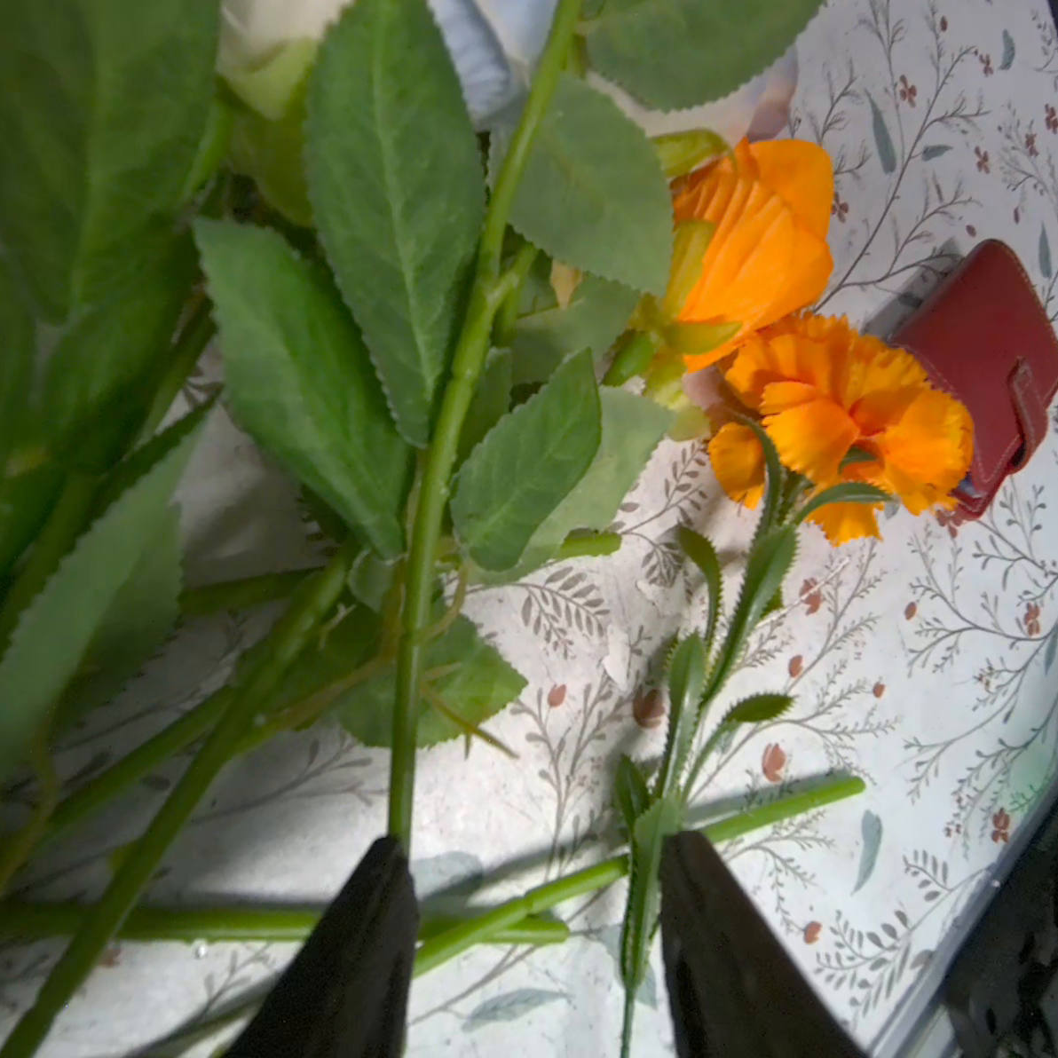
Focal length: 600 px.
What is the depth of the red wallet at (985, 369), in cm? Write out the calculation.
Real size ≈ 8.2 cm
Endpoints: (952, 272), (1019, 467)
Apparent size = √((1019 - 952)² + (467 - 272)²) = 206 px
Depth = focal length · real size / apparent size = 600 · 8.2 / 206 = 23.9 cm
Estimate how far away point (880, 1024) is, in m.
0.215
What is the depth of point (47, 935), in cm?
11.1
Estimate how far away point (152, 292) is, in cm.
8.5
